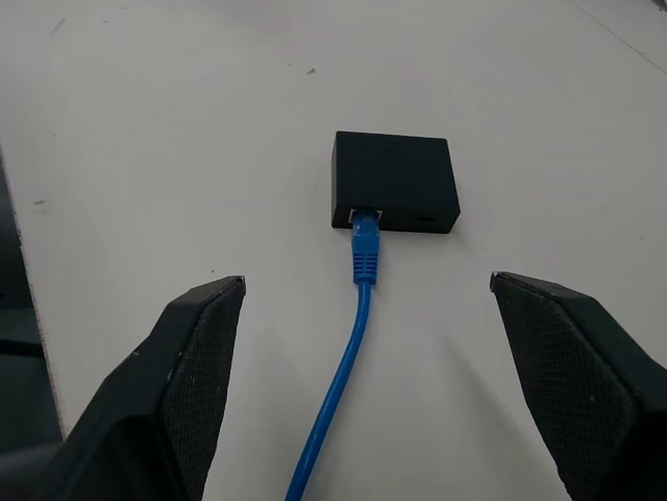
Of point x=516, y=333 and point x=30, y=281, the camera is closer to point x=516, y=333.
The segment joining point x=30, y=281 and point x=167, y=323 has a length of 12 cm.
Along the camera's viewing axis, point x=550, y=434 is 8 cm out.
